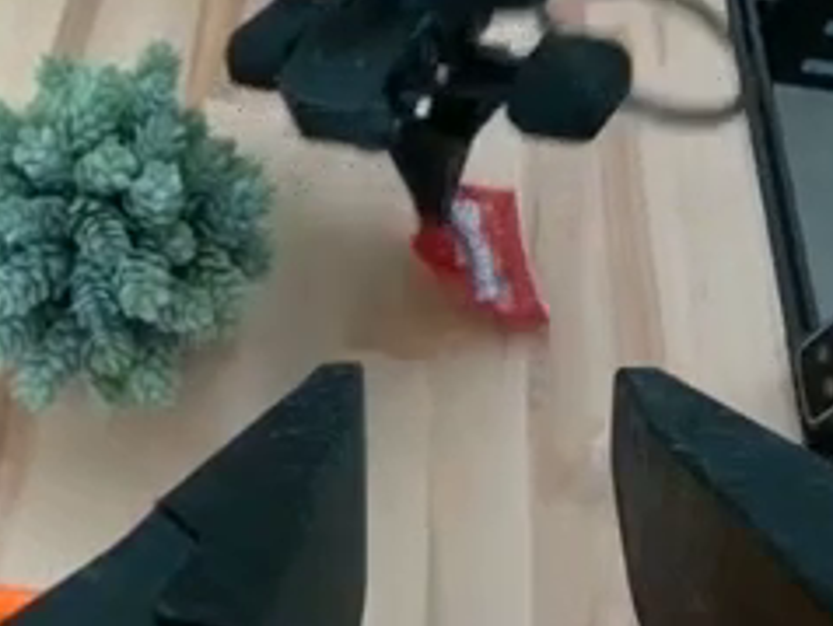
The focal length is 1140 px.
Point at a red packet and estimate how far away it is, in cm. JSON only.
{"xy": [470, 253], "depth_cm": 57.1}
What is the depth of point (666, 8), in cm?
72.9
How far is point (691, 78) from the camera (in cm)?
69.3
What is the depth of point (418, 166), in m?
0.547
